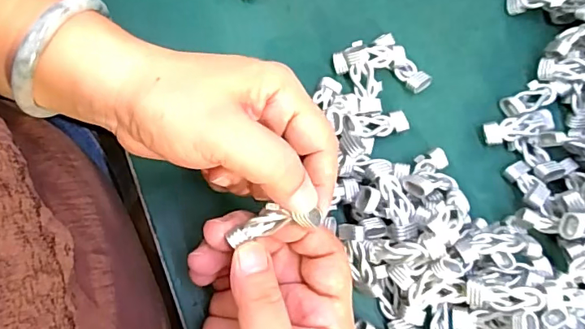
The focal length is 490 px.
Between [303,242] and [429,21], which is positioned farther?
[429,21]

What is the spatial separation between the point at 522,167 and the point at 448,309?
10.3 centimetres

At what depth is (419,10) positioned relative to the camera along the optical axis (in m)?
0.358

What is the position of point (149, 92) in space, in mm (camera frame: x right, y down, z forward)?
(-60, -30, 198)

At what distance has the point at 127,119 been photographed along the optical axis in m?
0.209

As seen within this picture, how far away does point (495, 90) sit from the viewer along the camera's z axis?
0.356 metres

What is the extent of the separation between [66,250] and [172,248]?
3.22 inches

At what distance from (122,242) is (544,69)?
30.0 cm

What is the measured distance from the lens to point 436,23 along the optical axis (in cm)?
35.9

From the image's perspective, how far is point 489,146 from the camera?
34.7 cm

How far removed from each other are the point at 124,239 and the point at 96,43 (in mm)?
153

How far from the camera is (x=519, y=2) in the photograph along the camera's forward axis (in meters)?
0.364

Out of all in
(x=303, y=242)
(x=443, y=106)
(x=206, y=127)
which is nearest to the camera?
(x=206, y=127)

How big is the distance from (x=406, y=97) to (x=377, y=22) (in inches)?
2.25

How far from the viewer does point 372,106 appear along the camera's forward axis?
0.326 m

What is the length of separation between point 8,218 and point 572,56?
34.5 centimetres

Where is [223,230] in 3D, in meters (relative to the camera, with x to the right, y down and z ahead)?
(-0.033, 0.031, 0.233)

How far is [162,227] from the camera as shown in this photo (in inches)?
11.62

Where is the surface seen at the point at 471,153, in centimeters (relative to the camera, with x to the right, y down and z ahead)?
(11.5, -0.8, 34.5)

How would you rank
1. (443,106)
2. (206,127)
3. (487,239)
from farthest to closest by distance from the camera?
(443,106), (487,239), (206,127)

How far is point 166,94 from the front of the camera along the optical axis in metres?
0.196

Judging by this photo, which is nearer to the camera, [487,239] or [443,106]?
[487,239]

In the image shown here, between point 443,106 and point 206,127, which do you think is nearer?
point 206,127
